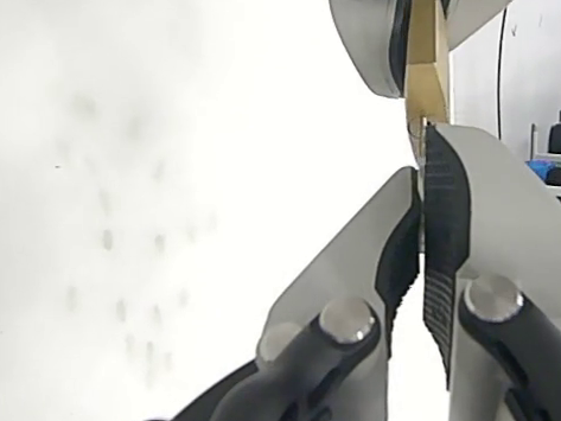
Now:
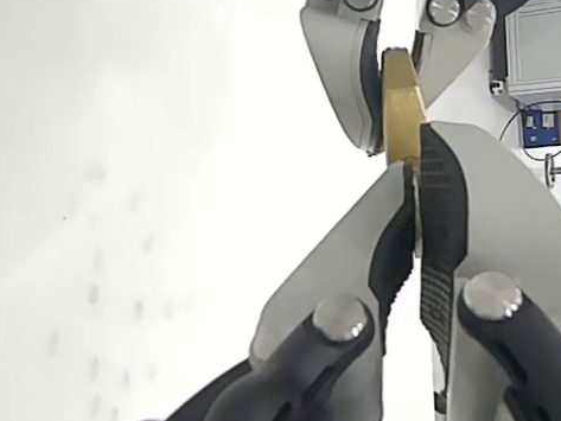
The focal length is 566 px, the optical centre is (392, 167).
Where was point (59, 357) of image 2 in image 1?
[82, 310]
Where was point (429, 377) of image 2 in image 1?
hidden
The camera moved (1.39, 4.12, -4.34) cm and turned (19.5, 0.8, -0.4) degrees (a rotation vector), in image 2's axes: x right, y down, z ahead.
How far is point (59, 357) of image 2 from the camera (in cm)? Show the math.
In image 1: (82, 310)
Lens distortion: too large to triangulate
Depth: about 21.5 cm
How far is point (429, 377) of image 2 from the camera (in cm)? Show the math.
In image 1: hidden, so can't triangulate
Depth: about 54.1 cm
